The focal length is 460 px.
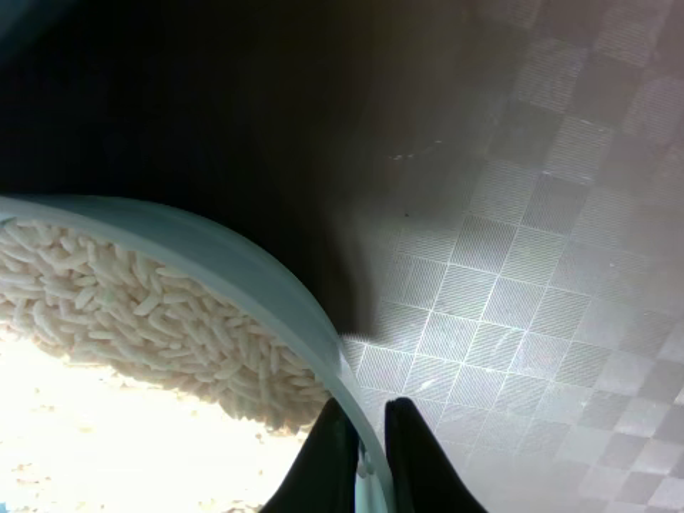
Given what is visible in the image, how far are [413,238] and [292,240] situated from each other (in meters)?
0.026

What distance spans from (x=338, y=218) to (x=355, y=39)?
0.035 metres

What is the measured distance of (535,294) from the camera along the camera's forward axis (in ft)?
0.349

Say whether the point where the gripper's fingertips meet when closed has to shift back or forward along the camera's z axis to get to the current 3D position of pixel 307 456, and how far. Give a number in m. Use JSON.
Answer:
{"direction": "back", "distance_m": 0.027}

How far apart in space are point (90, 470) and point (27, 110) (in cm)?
9.1

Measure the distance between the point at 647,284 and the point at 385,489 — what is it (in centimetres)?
8.0

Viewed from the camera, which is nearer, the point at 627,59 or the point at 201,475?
the point at 627,59

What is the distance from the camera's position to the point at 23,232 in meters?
0.099

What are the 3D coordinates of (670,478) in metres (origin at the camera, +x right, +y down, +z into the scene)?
(0.098, 0.066, 0.130)

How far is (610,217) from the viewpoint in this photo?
0.325 ft

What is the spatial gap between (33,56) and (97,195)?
2.7 centimetres

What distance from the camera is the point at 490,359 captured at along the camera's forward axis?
114 millimetres

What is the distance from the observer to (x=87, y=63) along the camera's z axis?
8.8 cm

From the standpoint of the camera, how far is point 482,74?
0.289 feet

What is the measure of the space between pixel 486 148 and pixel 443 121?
0.011 metres

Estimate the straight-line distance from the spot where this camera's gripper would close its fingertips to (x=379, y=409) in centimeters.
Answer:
2.5

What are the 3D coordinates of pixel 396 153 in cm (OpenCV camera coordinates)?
(1.1, -2.1, 9.4)

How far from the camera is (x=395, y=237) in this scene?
101 mm

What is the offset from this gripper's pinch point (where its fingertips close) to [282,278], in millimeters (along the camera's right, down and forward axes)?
(-18, -29, 2)

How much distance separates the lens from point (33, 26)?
0.282ft

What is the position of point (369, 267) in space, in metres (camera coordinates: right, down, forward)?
(0.006, 0.002, 0.104)

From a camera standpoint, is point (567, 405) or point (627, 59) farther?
point (567, 405)

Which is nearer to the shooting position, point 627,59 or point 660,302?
point 627,59

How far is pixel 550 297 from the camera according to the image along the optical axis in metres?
0.107

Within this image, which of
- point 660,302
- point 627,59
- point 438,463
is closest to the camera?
point 438,463

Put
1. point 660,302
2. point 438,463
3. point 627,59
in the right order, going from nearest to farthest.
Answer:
1. point 438,463
2. point 627,59
3. point 660,302

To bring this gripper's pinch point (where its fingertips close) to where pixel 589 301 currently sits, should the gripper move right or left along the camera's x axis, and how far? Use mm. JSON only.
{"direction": "right", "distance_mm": 54}
